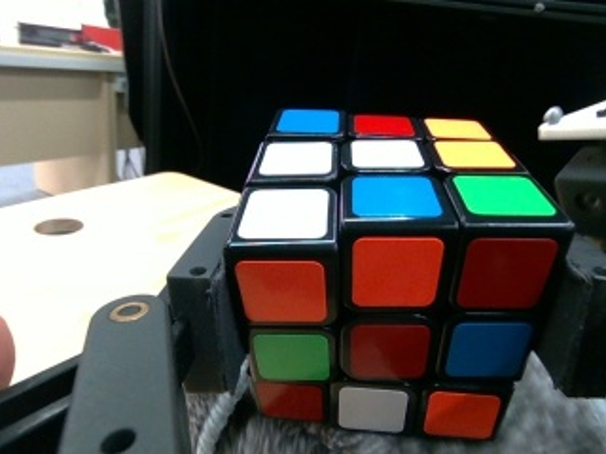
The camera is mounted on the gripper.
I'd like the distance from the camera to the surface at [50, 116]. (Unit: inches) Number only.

63.5

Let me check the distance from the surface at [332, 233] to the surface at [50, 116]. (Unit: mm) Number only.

1851

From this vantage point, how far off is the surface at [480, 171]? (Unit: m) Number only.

0.089

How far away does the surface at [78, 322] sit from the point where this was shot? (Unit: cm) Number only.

33.9

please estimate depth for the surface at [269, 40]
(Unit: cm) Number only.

129.2

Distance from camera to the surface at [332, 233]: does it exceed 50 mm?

yep

